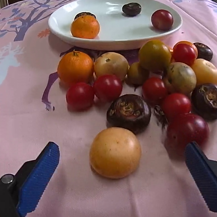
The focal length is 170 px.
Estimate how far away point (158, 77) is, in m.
0.201
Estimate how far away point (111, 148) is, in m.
0.124
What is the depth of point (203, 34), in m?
0.313
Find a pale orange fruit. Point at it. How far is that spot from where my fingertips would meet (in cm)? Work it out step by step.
Where the fingertips would meet: at (121, 143), depth ≈ 13.1 cm
Pale orange fruit: at (115, 152), depth ≈ 12.2 cm
Forward = object depth − fingertip depth = 12.2 − 13.1 = -0.9 cm
Right of the fingertips ≈ -0.4 cm
Down from the fingertips ≈ 0.5 cm
Distance = √(forward² + right² + down²) = √((-0.9)² + (-0.4)² + 0.5²) = 1.1 cm
